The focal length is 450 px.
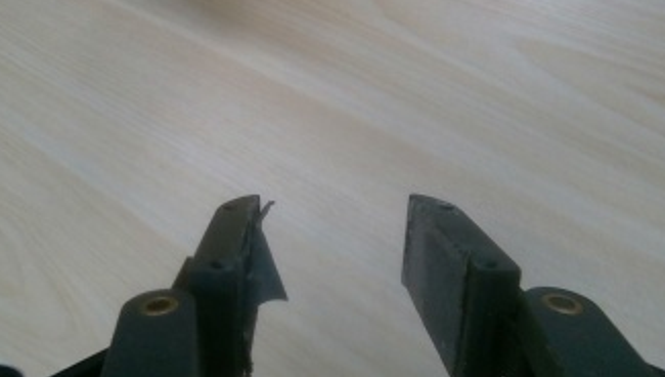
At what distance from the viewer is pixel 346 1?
0.203 m

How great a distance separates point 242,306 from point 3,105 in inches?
7.38

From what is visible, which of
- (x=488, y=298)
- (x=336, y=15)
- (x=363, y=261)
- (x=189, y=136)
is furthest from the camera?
(x=336, y=15)

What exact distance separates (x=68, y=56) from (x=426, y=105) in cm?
16.4

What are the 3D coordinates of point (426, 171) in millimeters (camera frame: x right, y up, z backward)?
(34, 6, -167)

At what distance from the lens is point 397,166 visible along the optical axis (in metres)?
0.169

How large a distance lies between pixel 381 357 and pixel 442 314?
0.220ft

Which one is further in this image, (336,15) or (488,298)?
(336,15)

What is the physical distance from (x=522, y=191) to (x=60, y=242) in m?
0.173

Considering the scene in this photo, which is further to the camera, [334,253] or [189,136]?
[189,136]

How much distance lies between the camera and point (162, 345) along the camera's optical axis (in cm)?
5.8

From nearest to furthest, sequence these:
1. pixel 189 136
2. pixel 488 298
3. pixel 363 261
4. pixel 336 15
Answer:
pixel 488 298, pixel 363 261, pixel 189 136, pixel 336 15

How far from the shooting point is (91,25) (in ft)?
0.678

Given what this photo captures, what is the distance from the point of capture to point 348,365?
142mm

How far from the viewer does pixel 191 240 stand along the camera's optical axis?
16.1 cm

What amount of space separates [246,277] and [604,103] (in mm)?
159

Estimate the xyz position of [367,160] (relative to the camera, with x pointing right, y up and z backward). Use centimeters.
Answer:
(1.3, 1.0, -17.0)

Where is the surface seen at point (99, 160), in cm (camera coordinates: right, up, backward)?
(-9.7, 1.2, -17.6)

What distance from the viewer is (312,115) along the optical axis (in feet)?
0.589

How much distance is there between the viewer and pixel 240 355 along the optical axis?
74mm

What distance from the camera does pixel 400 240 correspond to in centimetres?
15.7

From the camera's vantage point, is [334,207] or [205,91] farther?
[205,91]

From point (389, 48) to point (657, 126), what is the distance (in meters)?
0.102
